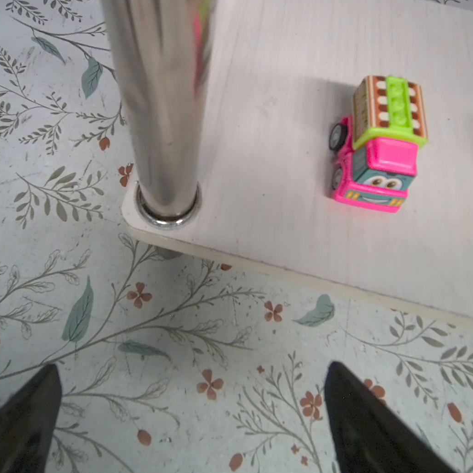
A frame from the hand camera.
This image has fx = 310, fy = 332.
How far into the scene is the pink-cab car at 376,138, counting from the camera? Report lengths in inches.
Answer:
Around 5.1 inches.
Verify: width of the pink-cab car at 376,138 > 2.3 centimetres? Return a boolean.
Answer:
true
